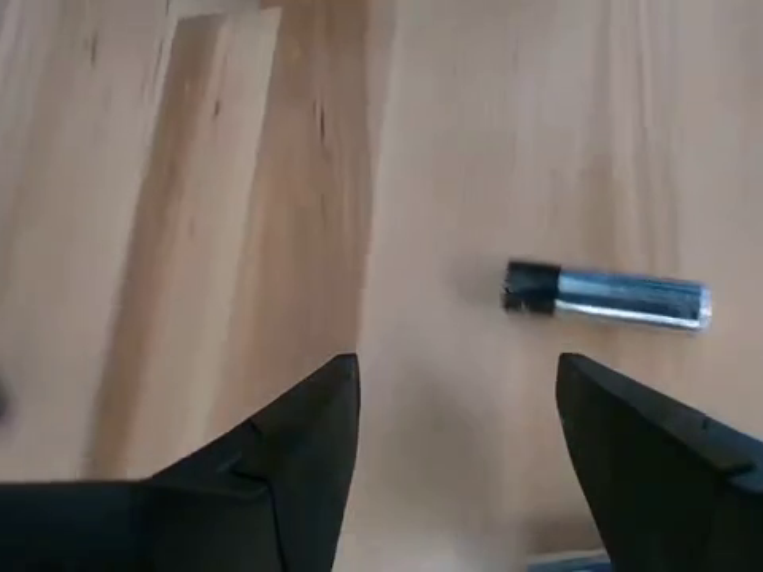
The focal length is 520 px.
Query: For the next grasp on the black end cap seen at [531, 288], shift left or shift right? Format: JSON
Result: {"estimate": "right"}
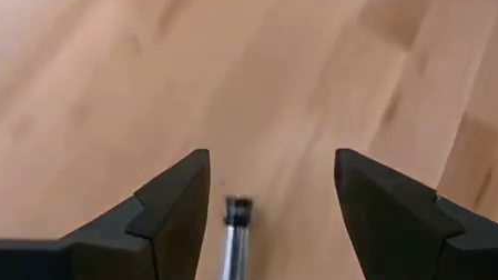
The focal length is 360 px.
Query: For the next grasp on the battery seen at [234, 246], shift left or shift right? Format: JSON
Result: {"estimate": "left"}
